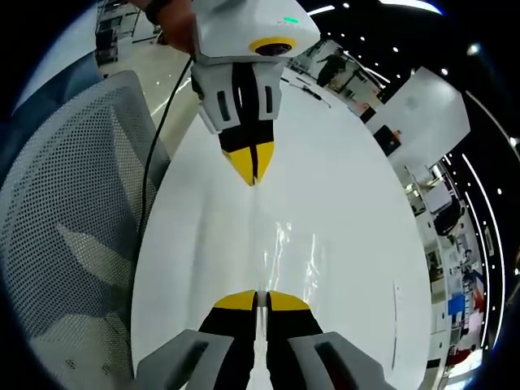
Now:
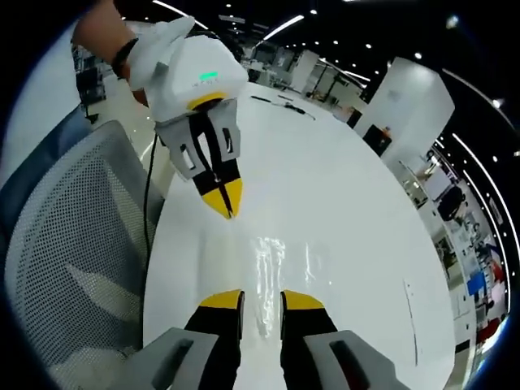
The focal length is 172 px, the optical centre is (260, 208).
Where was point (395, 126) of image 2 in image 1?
[407, 131]
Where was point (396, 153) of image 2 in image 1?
[404, 157]
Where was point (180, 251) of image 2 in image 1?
[181, 218]
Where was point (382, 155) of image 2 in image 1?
[389, 156]
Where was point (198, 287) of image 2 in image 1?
[197, 259]
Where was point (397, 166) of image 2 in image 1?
[402, 171]
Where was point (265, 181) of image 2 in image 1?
[277, 157]
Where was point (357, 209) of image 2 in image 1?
[361, 203]
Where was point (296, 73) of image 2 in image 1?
[316, 60]
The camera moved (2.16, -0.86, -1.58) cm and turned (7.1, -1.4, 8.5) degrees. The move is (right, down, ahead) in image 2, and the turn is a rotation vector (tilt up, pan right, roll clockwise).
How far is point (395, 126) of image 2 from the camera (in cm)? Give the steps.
Same point in image 1: (407, 131)
Lens distortion: too large to triangulate
Estimated depth ≈ 168.5 cm
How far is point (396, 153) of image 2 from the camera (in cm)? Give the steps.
Same point in image 1: (404, 157)
Lens distortion: too large to triangulate
Estimated depth ≈ 178.7 cm
